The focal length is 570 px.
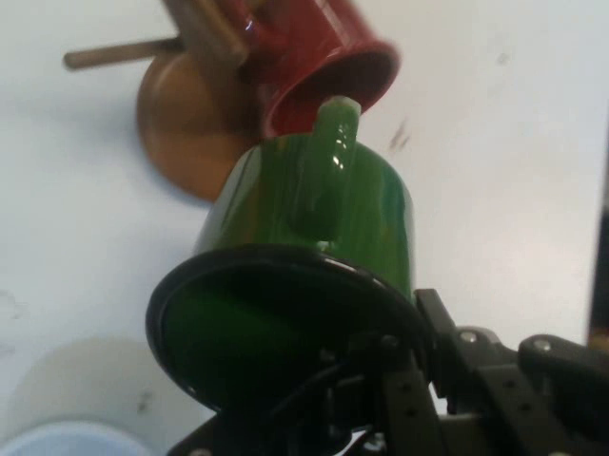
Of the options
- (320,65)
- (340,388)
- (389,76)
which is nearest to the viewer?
(340,388)

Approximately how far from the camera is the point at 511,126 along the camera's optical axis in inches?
17.05

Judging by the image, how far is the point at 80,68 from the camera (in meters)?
0.288

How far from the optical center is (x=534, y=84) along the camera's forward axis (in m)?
0.439

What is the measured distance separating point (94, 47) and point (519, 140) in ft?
1.115

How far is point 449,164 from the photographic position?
0.431m

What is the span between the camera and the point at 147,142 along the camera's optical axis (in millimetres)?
445

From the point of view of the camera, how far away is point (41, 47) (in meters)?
0.469

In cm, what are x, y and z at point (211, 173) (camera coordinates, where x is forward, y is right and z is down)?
(43.3, -7.0, -4.1)

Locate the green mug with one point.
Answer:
(314, 229)

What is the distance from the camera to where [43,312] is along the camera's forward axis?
0.437 meters

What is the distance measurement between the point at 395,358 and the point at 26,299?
0.384 m

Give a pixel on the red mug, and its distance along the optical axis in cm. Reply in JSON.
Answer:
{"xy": [324, 57], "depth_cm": 31.4}

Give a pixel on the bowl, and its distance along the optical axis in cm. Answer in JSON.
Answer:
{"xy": [67, 442], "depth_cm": 42.2}

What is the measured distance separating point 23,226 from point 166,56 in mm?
209

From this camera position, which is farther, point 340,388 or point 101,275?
point 101,275

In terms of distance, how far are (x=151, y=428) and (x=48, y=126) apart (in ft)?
0.809

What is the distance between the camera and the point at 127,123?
453 mm

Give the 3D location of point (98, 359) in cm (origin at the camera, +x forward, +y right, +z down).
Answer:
(42.8, -15.3, 9.8)

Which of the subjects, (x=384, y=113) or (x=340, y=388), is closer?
(x=340, y=388)
